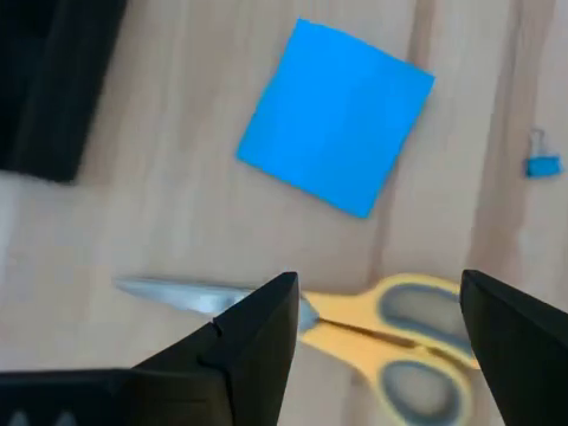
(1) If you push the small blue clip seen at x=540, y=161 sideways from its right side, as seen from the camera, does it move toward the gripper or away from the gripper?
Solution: toward the gripper
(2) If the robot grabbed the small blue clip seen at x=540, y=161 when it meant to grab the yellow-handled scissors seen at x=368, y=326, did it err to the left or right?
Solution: right
